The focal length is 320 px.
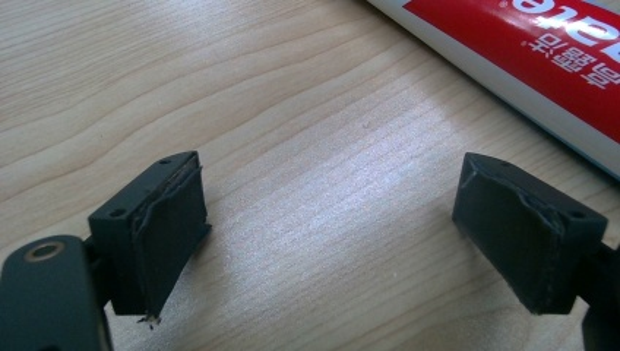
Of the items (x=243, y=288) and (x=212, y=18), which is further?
(x=212, y=18)

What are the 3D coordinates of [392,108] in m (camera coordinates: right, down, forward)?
(0.032, -0.026, 0.122)

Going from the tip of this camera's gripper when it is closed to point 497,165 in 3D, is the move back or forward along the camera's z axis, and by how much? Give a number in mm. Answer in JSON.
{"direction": "back", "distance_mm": 29}

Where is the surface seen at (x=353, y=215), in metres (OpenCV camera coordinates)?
(0.014, 0.013, 0.105)

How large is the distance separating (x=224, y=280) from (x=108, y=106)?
81mm

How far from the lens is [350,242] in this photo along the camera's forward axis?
10.1 cm

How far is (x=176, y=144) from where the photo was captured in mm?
114

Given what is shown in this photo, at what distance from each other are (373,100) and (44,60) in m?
0.14

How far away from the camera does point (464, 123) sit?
0.12 m

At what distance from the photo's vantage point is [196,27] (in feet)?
0.45

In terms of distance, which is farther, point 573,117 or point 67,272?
point 573,117

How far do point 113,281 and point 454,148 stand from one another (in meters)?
0.11

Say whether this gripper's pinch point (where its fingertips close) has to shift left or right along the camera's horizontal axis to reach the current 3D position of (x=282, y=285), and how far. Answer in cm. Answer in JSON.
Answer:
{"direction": "left", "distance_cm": 1.8}

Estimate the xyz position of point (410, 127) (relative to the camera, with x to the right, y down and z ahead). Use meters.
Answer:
(0.037, -0.018, 0.119)

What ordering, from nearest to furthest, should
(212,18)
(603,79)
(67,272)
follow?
1. (67,272)
2. (603,79)
3. (212,18)

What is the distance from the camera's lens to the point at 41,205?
10.4 cm

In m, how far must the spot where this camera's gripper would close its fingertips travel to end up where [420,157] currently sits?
0.03

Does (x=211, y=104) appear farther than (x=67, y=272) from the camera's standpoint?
Yes

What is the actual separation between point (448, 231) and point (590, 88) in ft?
0.20

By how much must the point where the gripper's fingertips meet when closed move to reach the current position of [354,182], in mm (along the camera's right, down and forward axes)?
(5, 0, -2)

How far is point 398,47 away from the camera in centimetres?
13.5

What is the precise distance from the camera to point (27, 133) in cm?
11.5

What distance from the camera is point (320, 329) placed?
91mm

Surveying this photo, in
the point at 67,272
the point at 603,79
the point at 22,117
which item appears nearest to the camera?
the point at 67,272

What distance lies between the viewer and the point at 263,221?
0.338ft

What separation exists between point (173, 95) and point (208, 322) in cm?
8.3

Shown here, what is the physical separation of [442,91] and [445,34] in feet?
0.07
